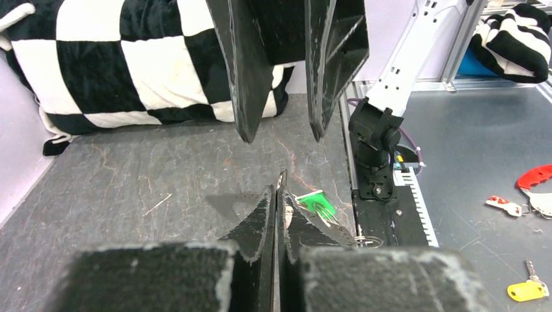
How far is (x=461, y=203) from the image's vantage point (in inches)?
20.30

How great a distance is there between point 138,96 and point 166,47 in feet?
0.43

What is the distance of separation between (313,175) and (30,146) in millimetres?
666

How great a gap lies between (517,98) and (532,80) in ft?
0.16

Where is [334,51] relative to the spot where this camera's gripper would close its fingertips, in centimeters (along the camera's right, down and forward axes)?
(3.3, -7.9, 1.2)

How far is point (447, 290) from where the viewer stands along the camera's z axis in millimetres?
30

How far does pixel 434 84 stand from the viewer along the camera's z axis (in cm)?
77.0

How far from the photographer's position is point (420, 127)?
26.03 inches

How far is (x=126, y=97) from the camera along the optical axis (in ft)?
2.03

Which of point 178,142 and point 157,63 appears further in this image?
point 178,142

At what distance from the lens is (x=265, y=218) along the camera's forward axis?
0.330 feet

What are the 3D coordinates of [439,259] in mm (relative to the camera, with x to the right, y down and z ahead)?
(19, 12, 33)

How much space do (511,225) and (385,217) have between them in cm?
20.9

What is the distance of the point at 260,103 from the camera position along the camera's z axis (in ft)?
0.56

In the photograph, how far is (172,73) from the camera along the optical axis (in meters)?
0.59

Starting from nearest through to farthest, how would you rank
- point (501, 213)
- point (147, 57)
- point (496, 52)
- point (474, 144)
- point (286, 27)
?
point (286, 27)
point (501, 213)
point (147, 57)
point (474, 144)
point (496, 52)

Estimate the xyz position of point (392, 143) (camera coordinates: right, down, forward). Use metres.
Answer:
(0.200, -0.023, 0.500)

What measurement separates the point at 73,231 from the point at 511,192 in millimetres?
840

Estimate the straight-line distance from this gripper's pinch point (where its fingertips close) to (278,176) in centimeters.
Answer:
44.6

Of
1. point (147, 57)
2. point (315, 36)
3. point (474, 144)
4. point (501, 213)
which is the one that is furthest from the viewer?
point (474, 144)

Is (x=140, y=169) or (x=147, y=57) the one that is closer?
(x=147, y=57)

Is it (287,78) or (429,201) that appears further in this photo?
(287,78)

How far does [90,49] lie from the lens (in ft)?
1.88

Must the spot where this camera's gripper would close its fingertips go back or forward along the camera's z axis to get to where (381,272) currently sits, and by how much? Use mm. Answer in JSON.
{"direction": "back", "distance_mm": 117}

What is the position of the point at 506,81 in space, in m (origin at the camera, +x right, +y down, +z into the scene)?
(0.612, -0.204, 0.753)

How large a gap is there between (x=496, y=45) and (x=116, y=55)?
868mm

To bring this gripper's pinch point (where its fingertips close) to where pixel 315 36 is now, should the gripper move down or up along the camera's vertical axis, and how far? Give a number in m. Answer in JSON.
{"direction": "up", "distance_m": 0.077}
